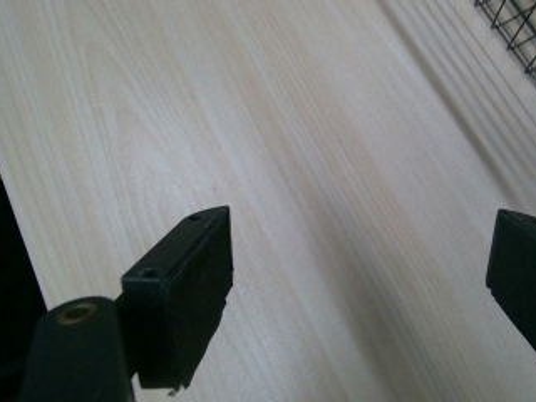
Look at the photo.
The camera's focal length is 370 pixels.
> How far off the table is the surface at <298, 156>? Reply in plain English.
Its height is 0.000 m.
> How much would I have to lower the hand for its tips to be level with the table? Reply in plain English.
The tips are 0.048 m up.
